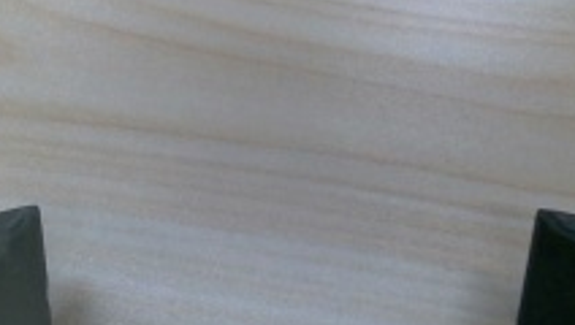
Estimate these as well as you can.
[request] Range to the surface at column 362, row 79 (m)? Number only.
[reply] 0.135
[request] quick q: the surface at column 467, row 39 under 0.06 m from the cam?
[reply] Nope
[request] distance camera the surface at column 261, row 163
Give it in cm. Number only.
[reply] 12.1
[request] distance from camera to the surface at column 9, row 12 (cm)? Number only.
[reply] 13.7
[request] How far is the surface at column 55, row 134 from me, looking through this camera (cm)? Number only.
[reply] 12.0
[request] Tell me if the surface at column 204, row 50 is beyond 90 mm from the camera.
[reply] Yep
